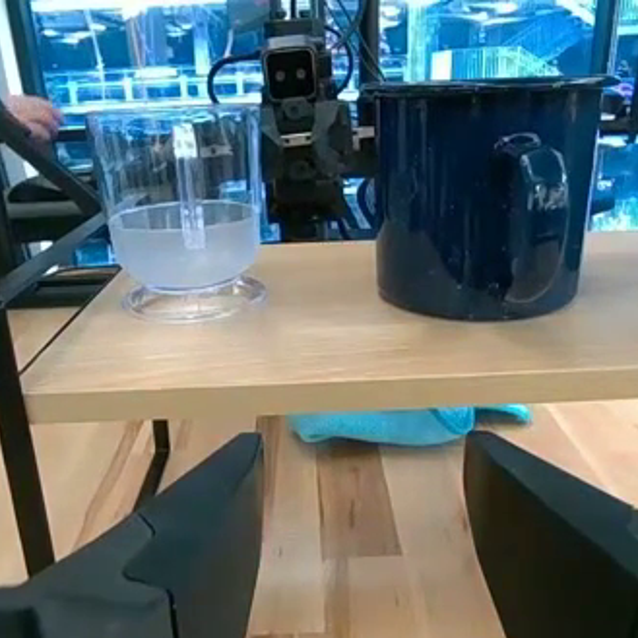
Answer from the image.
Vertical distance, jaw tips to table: 18 cm
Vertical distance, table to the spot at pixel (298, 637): 0 cm
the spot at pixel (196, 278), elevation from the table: 17 cm
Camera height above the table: 25 cm
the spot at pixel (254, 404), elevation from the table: 14 cm
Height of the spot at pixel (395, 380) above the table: 15 cm
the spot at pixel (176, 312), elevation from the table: 15 cm
